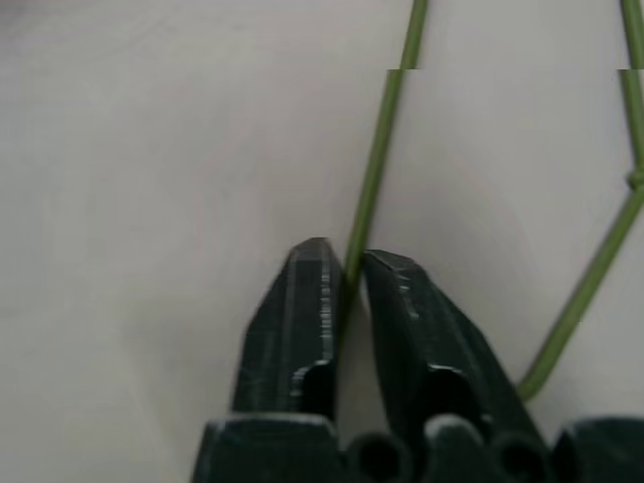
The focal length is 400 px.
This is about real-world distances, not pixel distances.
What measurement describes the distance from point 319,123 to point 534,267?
7.0 centimetres

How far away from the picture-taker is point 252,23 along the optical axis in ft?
0.395

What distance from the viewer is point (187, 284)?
0.340 feet

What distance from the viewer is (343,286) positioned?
0.090 metres

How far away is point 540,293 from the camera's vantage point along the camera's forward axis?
102mm

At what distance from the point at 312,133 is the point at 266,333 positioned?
0.067 m

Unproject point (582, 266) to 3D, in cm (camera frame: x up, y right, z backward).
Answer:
(-0.7, 7.1, -10.4)

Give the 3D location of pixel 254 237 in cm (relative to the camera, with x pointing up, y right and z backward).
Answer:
(0.0, -1.7, -10.8)

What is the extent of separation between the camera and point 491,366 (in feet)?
0.207

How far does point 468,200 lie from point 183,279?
0.258 ft

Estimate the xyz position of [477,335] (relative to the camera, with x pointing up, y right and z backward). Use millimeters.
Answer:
(-16, 27, -66)

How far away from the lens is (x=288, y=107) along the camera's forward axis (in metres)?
0.115

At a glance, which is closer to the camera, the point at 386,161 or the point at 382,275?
the point at 382,275

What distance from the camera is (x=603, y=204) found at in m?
0.107

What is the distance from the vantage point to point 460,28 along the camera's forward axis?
113 mm

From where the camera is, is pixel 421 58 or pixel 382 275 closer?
pixel 382 275

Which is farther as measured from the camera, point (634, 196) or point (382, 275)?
point (634, 196)

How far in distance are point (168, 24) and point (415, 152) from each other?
0.283 feet

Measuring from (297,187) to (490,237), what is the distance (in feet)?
0.177

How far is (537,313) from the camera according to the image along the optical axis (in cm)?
10.2

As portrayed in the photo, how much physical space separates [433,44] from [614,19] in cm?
6.1
